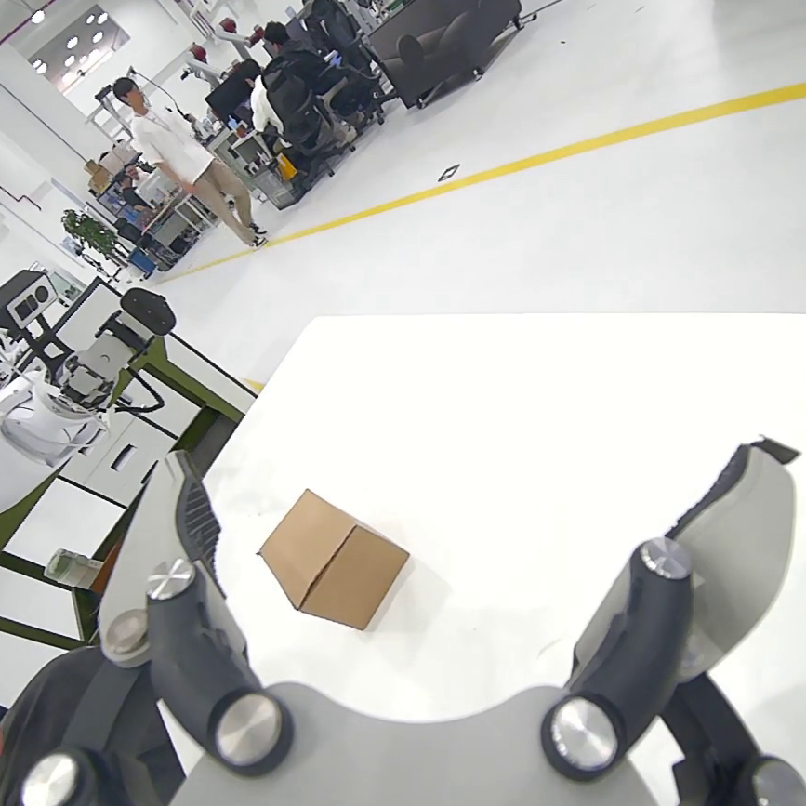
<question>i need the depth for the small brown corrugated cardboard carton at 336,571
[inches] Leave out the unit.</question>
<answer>14.1</answer>
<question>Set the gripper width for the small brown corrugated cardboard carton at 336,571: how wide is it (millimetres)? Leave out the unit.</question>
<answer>115</answer>
